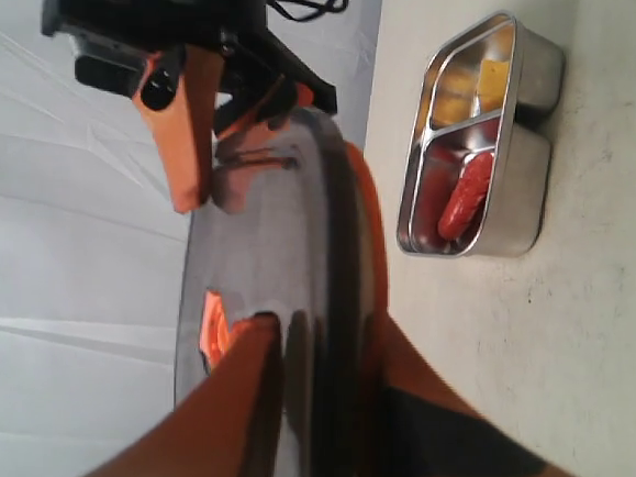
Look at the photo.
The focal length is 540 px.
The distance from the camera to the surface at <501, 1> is 57.0 cm.
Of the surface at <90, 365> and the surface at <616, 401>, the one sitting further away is the surface at <90, 365>.
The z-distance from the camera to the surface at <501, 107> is 44.6 cm.
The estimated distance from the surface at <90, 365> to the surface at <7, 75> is 39.9 cm.
